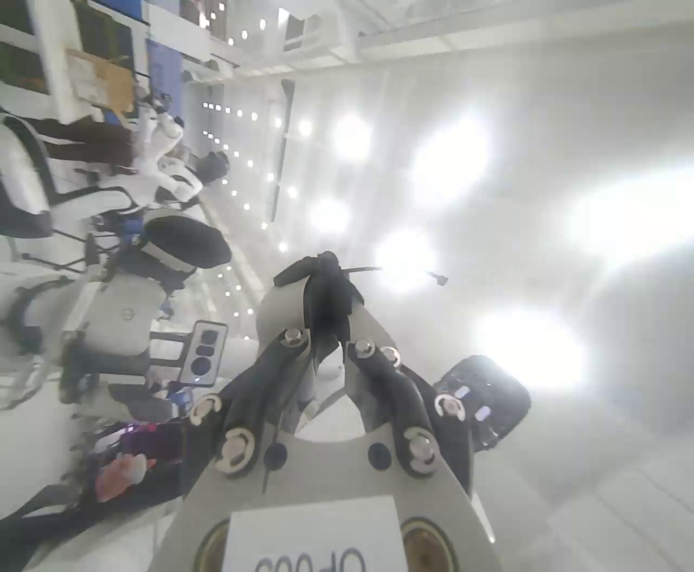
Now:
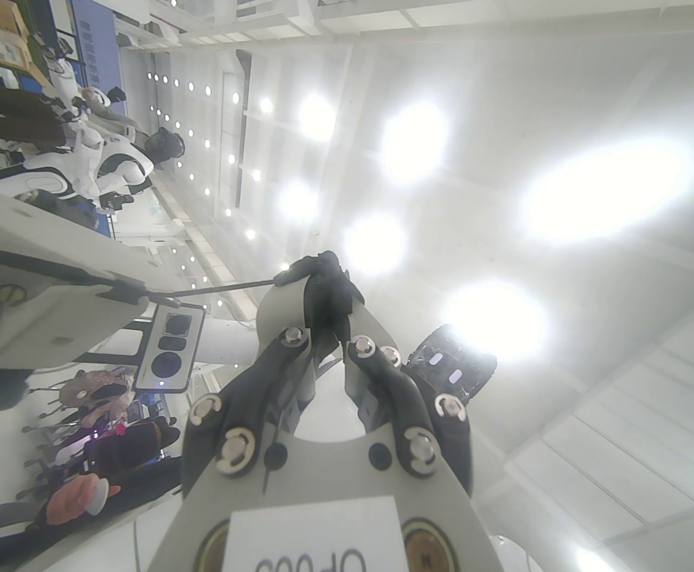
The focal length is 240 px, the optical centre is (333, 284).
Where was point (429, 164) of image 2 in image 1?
[465, 183]
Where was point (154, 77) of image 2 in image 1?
[209, 106]
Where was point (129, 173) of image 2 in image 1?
[182, 191]
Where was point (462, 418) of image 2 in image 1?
on the gripper
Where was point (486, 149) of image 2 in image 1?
[527, 167]
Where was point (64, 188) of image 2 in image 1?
[128, 205]
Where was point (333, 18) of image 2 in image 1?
[372, 47]
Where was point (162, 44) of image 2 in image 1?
[219, 78]
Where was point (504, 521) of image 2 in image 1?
out of view
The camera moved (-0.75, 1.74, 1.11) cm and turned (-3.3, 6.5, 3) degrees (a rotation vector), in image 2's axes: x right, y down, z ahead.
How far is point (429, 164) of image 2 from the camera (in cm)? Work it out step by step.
In image 1: (465, 183)
Lens distortion: small
Without the rotation = (465, 183) rotated by (3.3, -6.5, -3) degrees = (429, 166)
Shift in y = 166 − 164 = 2 px, too small to triangulate
Depth ≈ 385.2 cm
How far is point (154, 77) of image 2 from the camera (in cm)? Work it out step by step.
In image 1: (209, 106)
Lens distortion: small
Without the rotation = (209, 106) rotated by (3.3, -6.5, -3) degrees = (154, 78)
Shift in y = 78 − 77 = 1 px, too small to triangulate
Depth ≈ 605.9 cm
